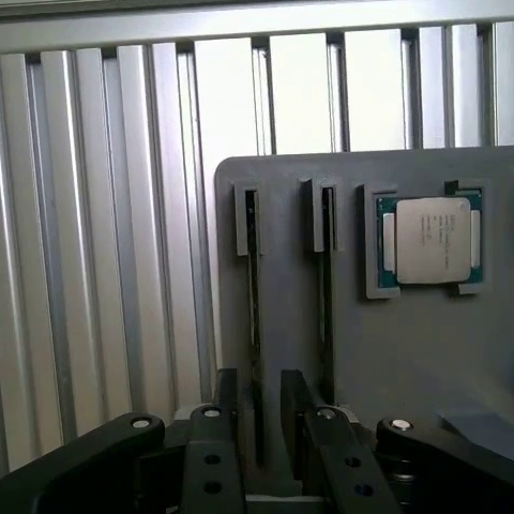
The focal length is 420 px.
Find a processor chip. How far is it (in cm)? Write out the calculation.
Pixel: (434, 252)
Endpoints: (435, 197), (435, 283)
Size in pixels = 283 - 197 = 86 px
Physical size: about 4.2 cm
Depth = focal length * physical size / size in pixels = 420 * 4.2 / 86 = 20.5 cm
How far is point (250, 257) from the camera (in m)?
0.21
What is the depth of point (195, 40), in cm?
22.2
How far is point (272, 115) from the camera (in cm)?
22.5
